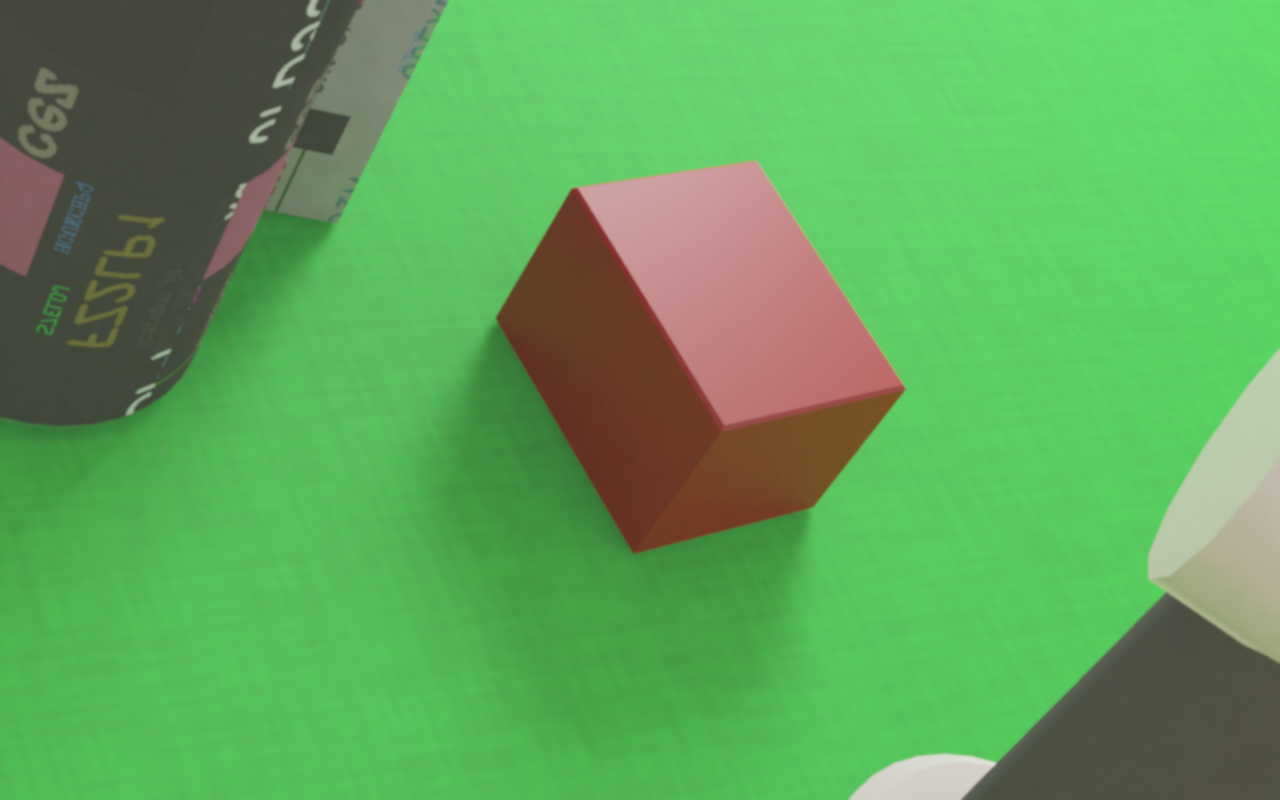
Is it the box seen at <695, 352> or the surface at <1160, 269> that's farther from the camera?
The surface at <1160, 269>

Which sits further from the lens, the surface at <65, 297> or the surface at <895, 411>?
The surface at <895, 411>

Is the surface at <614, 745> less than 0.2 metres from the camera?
No

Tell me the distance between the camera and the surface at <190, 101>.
0.419 metres

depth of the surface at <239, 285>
0.526 metres

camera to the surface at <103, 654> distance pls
0.460 metres

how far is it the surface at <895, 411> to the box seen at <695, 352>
0.092 metres

